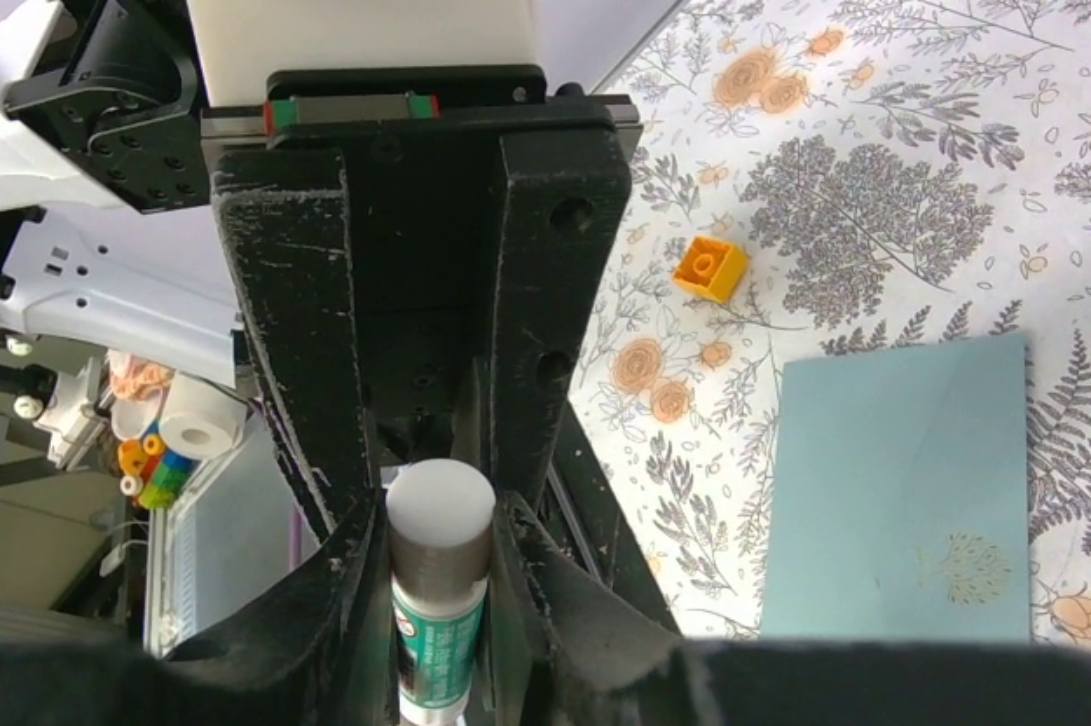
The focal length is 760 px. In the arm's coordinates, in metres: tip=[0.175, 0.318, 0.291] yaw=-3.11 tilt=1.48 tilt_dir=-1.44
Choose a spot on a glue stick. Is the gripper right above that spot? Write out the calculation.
Glue stick: pixel (440, 496)
Going straight down, the gripper lands at: (932, 702)
Gap right in the picture ≈ 0.011 m, ignoring height (the point only appears left of the landing spot because of the viewpoint)
Gap up in the picture ≈ -0.005 m, ignoring height (the point only appears above the landing spot because of the viewpoint)
Picture right, in the arm's axes = (cos(yaw), sin(yaw)) = (cos(-3.11), sin(-3.11)) = (-1.000, -0.032)
Picture up, in the arm's axes = (-sin(yaw), cos(yaw)) = (0.032, -1.000)
Move = gap right * picture right + gap up * picture up = 0.011 * (-1.000, -0.032) + (-0.005) * (0.032, -1.000) = (-0.011, 0.005) m
Target = tip + move = (0.175, 0.318) + (-0.011, 0.005) = (0.164, 0.323) m
Length of the move = sqrt((-0.011)^2 + 0.005^2) = 0.012 m
Lined up (within 0.02 m)? 0.012 < 0.02, so yes
